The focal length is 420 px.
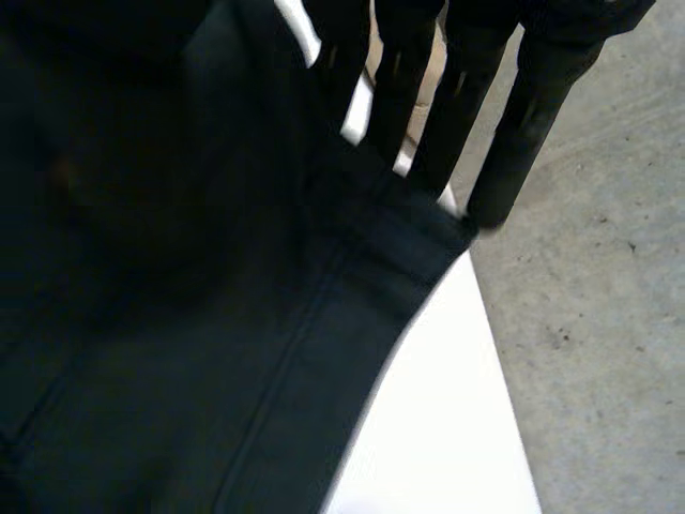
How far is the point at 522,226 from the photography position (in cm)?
51.2

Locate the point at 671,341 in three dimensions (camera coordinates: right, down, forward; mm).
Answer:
(323, 85, 405)

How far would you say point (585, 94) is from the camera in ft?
1.60

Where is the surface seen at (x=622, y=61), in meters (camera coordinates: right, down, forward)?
(0.320, -0.217, 0.471)

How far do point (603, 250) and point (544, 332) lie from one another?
110 mm

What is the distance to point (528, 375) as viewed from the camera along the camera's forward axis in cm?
48.2

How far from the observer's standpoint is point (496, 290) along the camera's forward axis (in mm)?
520

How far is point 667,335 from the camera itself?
0.41 metres

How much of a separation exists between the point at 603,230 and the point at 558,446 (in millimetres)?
239

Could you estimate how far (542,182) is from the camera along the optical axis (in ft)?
1.66

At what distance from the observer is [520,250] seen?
20.03 inches

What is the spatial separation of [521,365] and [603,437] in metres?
0.10

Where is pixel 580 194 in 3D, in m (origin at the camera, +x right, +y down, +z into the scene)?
(0.275, -0.067, 0.476)

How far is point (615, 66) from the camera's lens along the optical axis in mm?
474

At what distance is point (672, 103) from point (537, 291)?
0.24 metres

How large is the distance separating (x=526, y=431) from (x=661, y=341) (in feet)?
0.55

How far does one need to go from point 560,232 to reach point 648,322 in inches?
4.97

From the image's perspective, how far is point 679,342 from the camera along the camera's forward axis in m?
0.40
